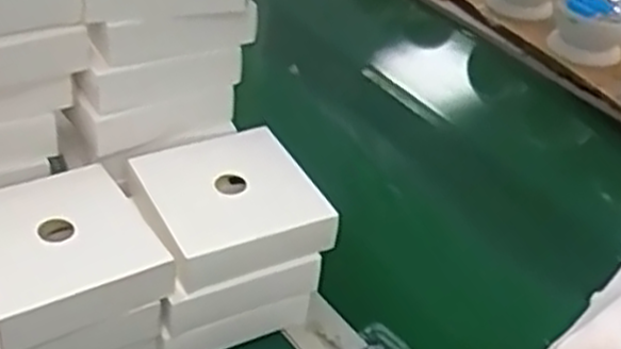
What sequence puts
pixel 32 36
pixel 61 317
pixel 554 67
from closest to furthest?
pixel 61 317, pixel 32 36, pixel 554 67

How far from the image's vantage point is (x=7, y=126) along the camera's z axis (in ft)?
1.666

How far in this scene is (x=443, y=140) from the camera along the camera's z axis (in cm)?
105.1

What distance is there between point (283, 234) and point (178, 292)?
71mm

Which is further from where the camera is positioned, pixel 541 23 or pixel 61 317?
pixel 541 23

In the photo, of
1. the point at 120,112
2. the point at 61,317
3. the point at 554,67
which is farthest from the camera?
the point at 554,67

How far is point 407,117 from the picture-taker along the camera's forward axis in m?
1.074

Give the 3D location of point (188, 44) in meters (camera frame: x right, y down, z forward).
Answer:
(-0.079, -0.084, 0.532)

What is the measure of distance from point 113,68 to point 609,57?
22.56 inches

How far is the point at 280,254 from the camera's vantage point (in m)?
0.508

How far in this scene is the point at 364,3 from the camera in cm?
116.1

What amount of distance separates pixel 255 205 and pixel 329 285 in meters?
0.608

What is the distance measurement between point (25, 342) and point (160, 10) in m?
0.214

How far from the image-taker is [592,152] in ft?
3.070

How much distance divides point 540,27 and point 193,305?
60.4 cm

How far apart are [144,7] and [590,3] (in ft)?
1.648

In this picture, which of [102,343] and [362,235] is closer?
[102,343]

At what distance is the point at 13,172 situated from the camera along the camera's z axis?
0.520 m

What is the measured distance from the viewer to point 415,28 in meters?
1.108

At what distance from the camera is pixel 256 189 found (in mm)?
526

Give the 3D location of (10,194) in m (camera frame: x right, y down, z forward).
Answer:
(-0.184, 0.012, 0.502)

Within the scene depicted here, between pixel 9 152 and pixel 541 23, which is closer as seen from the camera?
pixel 9 152

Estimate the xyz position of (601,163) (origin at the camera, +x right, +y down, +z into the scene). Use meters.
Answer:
(0.320, -0.013, 0.936)
